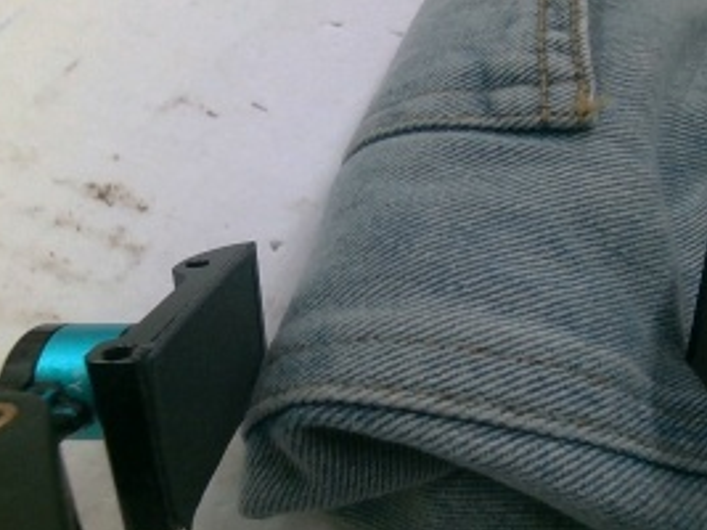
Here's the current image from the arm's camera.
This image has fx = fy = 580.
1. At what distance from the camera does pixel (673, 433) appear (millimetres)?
78 mm.
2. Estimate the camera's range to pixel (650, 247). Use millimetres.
91 mm.
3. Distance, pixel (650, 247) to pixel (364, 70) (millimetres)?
108 mm.
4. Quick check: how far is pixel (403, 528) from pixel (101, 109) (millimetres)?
129 mm.
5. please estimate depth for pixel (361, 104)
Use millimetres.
165 mm.
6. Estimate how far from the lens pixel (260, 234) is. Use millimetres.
141 mm.
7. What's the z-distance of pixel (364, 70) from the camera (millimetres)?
172 mm.
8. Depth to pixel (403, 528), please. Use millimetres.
96 mm.
